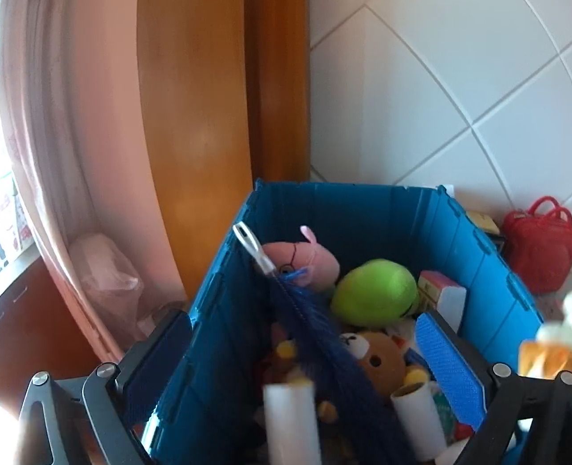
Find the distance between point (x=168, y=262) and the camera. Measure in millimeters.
1107 millimeters
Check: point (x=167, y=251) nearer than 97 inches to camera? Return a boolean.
true
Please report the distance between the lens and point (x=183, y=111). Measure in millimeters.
569 millimeters
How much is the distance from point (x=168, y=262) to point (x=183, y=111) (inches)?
28.7 inches
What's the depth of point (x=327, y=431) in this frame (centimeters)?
25.2 centimeters
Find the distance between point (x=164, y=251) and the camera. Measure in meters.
1.082 meters
